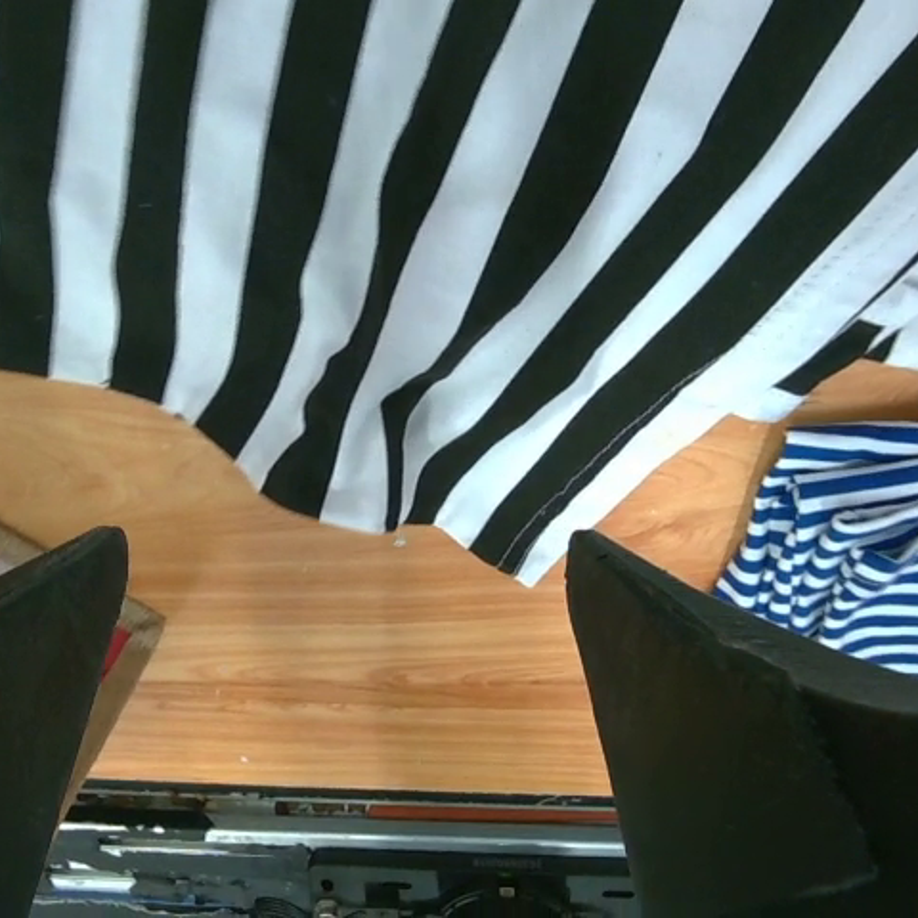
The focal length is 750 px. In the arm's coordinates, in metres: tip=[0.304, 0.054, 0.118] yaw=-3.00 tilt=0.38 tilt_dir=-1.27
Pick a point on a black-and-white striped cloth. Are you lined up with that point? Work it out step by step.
Black-and-white striped cloth: pixel (450, 259)
Spot straight below the gripper: (365, 415)
Gap right in the picture ≈ 0.021 m
Gap up in the picture ≈ 0.042 m
Picture right, in the arm's axes = (cos(yaw), sin(yaw)) = (cos(-3.00), sin(-3.00)) = (-0.990, -0.141)
Picture up, in the arm's axes = (-sin(yaw), cos(yaw)) = (0.141, -0.990)
Move = gap right × picture right + gap up × picture up = 0.021 × (-0.990, -0.141) + 0.042 × (0.141, -0.990) = (-0.015, -0.045) m
New position = tip + move = (0.304, 0.054) + (-0.015, -0.045) = (0.289, 0.009) m
Distance to move = √((-0.015)² + (-0.045)²) = 0.047 m
Lined up (within 0.02 m)? 0.047 ≥ 0.02, so no
